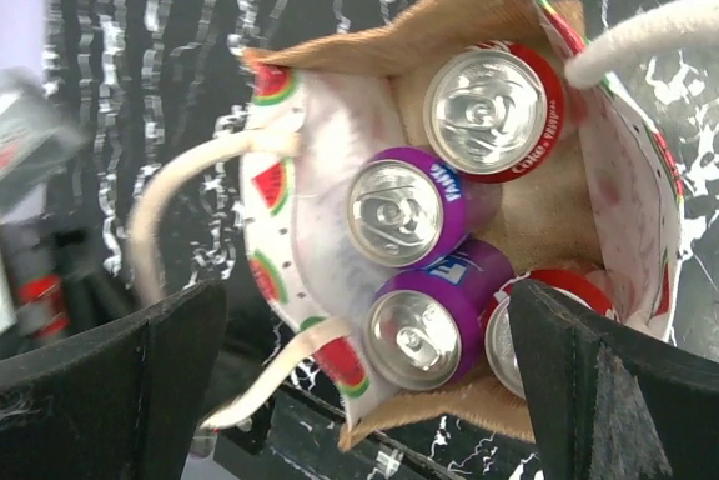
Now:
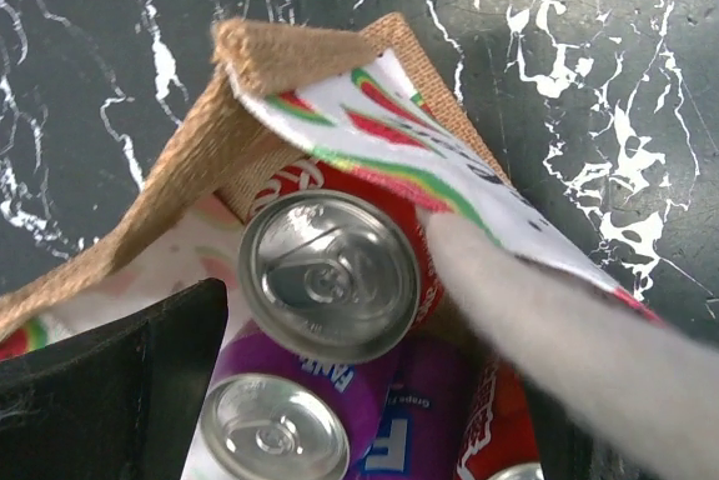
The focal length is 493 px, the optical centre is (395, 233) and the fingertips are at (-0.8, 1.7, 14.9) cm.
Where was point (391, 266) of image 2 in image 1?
[527, 118]
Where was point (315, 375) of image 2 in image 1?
[438, 183]
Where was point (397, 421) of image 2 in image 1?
[459, 265]
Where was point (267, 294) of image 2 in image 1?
[439, 112]
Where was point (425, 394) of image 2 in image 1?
[480, 265]
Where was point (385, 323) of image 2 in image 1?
[505, 154]
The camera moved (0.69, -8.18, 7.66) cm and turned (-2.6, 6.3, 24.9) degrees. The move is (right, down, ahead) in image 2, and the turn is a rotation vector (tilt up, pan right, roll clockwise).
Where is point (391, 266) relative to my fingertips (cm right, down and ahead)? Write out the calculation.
Same point in image 1: (527, 118)
Lens distortion: small
Corrected for the turn = (527, 118) rotated by (2.6, -6.3, -24.9) degrees = (409, 64)
Shift in y = 64 - 266 = -202 px
Pixels from centre = 64 - 233 = -169 px
Depth = (focal length * move down - pixels from centre * move ahead) / shift = (493 * (-8.18) - (-169) * 7.66) / (-202) = (-4032.74 - (-1294.54)) / (-202) = -2738.2 / (-202) = 13.6 cm
Right of the camera = (x - centre x) * depth / focal length = (391 - 395) * 13.6 / 493 = -0.1 cm
Down from the camera = (y - centre y) * depth / focal length = (266 - 233) * 13.6 / 493 = 0.9 cm
From the fingertips = (right, down, depth) - fingertips = (-0.1, 0.9, 13.6) - (-0.8, 1.7, 14.9) = (0.7, -0.8, -1.3) cm
Between the fingers? maybe
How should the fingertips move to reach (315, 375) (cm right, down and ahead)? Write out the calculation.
Same point in image 1: (438, 183)
Lens distortion: small
Corrected for the turn = (438, 183) rotated by (2.6, -6.3, -24.9) degrees = (355, 159)
Shift in y = 159 - 375 = -216 px
Pixels from centre = 159 - 233 = -74 px
Depth = (focal length * move down - pixels from centre * move ahead) / shift = (493 * (-8.18) - (-74) * 7.66) / (-216) = (-4032.74 - (-566.84)) / (-216) = -3465.9 / (-216) = 16.0 cm
Right of the camera = (x - centre x) * depth / focal length = (315 - 395) * 16.0 / 493 = -2.6 cm
Down from the camera = (y - centre y) * depth / focal length = (375 - 233) * 16.0 / 493 = 4.6 cm
From the fingertips = (right, down, depth) - fingertips = (-2.6, 4.6, 16.0) - (-0.8, 1.7, 14.9) = (-1.8, 2.9, 1.1) cm
Between the fingers? no
